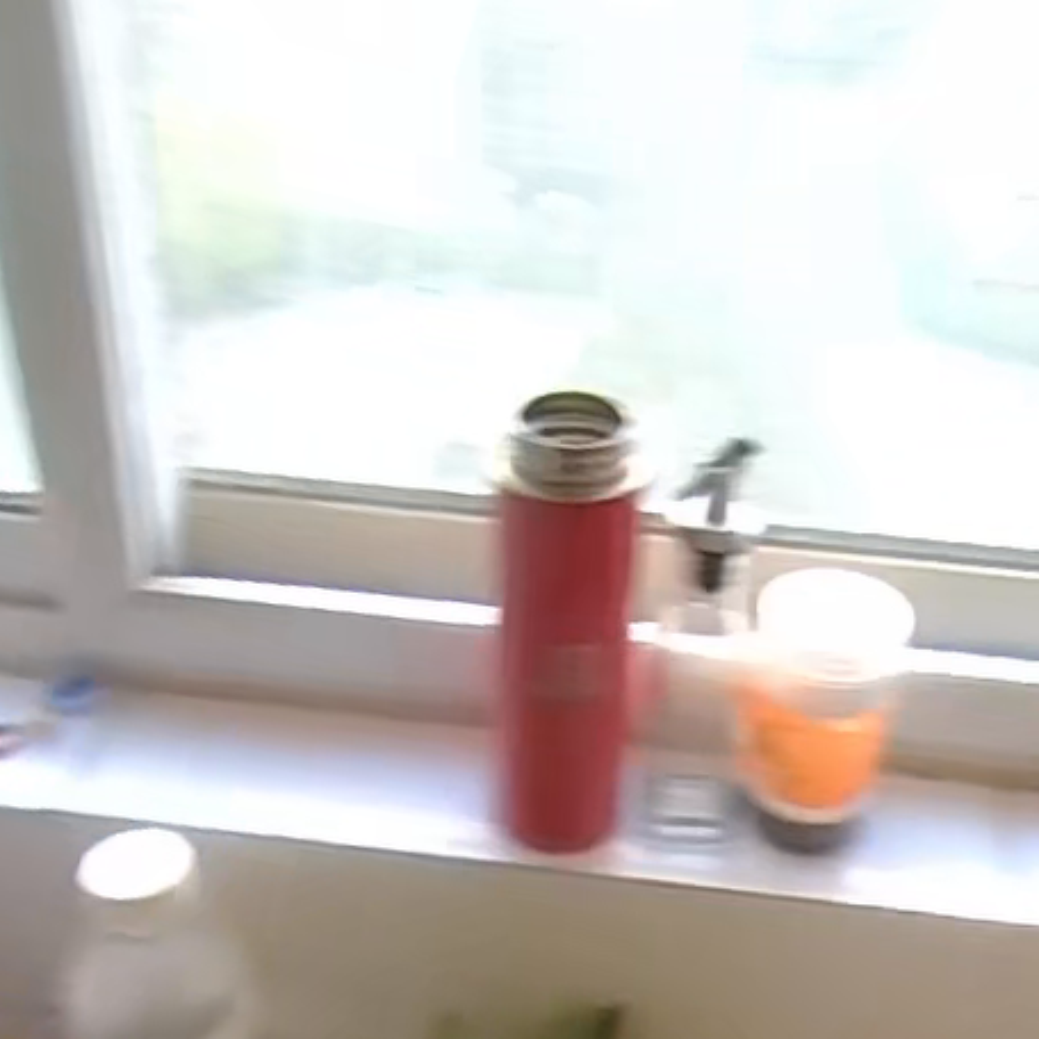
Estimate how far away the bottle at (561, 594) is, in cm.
58.2
